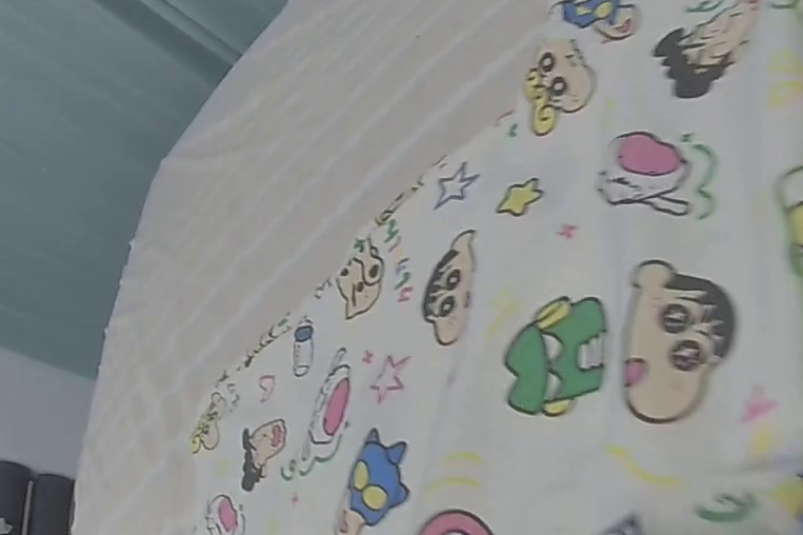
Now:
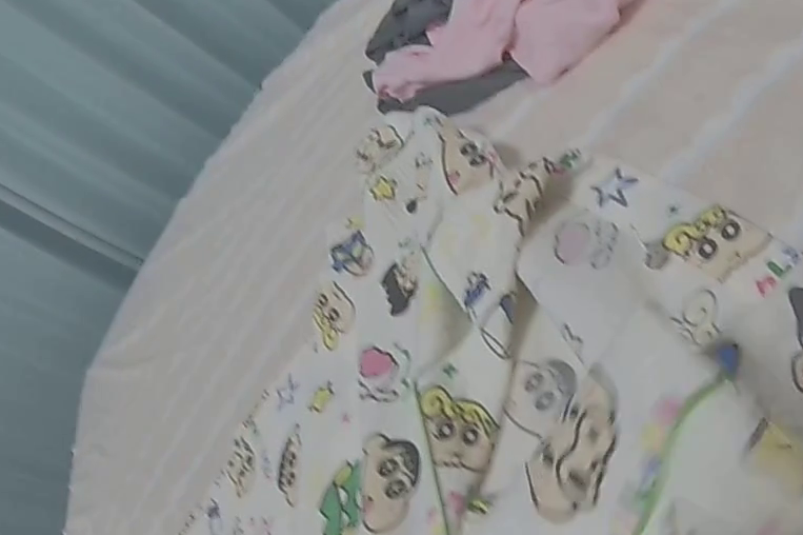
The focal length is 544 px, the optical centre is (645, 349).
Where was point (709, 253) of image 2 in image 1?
out of view
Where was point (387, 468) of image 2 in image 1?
[674, 319]
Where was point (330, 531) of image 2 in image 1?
[523, 398]
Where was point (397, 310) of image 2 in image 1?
[686, 91]
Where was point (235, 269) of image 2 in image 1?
[372, 46]
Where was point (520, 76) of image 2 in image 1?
out of view
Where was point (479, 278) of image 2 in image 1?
out of view
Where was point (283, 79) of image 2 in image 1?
out of view
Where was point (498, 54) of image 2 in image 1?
out of view
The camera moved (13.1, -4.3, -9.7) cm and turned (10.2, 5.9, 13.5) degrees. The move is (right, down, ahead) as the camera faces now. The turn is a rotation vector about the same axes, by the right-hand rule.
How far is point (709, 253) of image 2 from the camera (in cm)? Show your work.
Same point in image 1: out of view, so can't triangulate
Estimated depth ≈ 23.0 cm
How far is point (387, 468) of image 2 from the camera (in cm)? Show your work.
Same point in image 1: (674, 319)
Lens distortion: too large to triangulate
Estimated depth ≈ 27.3 cm
